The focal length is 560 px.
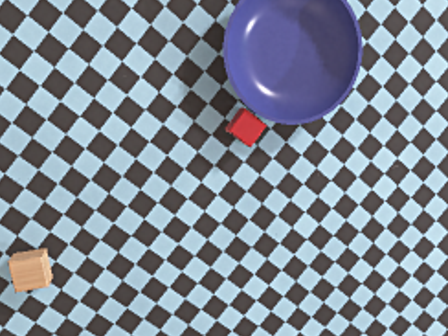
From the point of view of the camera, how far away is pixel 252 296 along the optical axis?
0.458 meters

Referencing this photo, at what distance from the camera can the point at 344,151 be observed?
453 mm

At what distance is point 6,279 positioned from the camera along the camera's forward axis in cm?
42.4

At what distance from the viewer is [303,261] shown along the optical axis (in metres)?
0.461

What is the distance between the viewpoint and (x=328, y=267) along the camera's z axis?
465 mm

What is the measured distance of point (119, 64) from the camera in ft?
1.368
